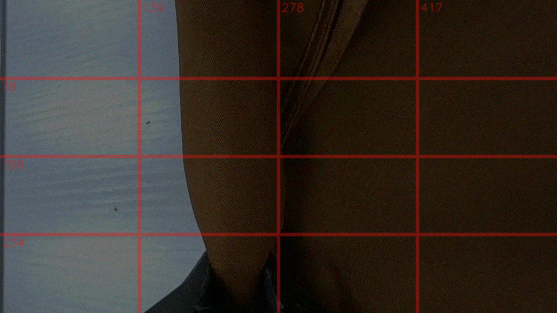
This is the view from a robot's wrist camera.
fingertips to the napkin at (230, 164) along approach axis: 1.0 centimeters
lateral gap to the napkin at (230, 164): left 0.2 centimeters
